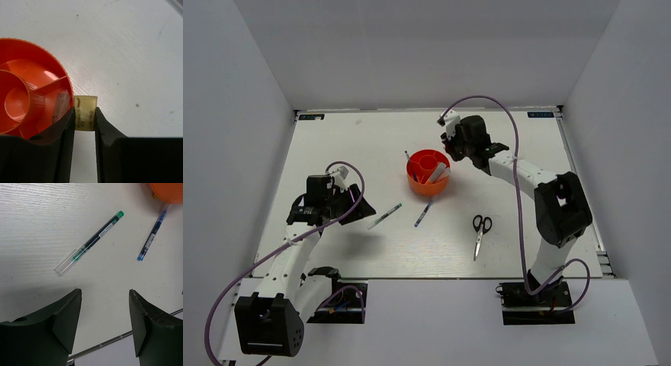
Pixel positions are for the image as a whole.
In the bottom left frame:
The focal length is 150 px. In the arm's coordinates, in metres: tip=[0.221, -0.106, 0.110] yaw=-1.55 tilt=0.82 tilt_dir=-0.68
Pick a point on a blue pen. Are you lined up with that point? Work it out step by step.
Blue pen: pixel (152, 238)
Spot straight below the gripper: (69, 271)
Offset right in the image ≈ 0.168 m
Offset up in the image ≈ 0.045 m
Image right, in the arm's axes = (cos(yaw), sin(yaw)) = (cos(-1.55), sin(-1.55)) = (0.021, -1.000)
Image up, in the arm's axes = (-sin(yaw), cos(yaw)) = (1.000, 0.021)
Move = offset right × image right + offset up × image up = 0.168 × (0.021, -1.000) + 0.045 × (1.000, 0.021) = (0.049, -0.167) m
Target = tip + move = (0.221, -0.106) + (0.049, -0.167) = (0.270, -0.273) m
Length of the move = √(0.049² + (-0.167)²) = 0.174 m
Lined up (within 0.02 m)? 0.174 ≥ 0.02, so no
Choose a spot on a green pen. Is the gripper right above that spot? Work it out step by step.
Green pen: pixel (90, 242)
Spot straight below the gripper: (69, 271)
Offset right in the image ≈ 0.034 m
Offset up in the image ≈ 0.042 m
Image right, in the arm's axes = (cos(yaw), sin(yaw)) = (cos(-1.55), sin(-1.55)) = (0.021, -1.000)
Image up, in the arm's axes = (-sin(yaw), cos(yaw)) = (1.000, 0.021)
Move = offset right × image right + offset up × image up = 0.034 × (0.021, -1.000) + 0.042 × (1.000, 0.021) = (0.043, -0.033) m
Target = tip + move = (0.221, -0.106) + (0.043, -0.033) = (0.264, -0.139) m
Length of the move = √(0.043² + (-0.033)²) = 0.054 m
Lined up (within 0.02 m)? 0.054 ≥ 0.02, so no
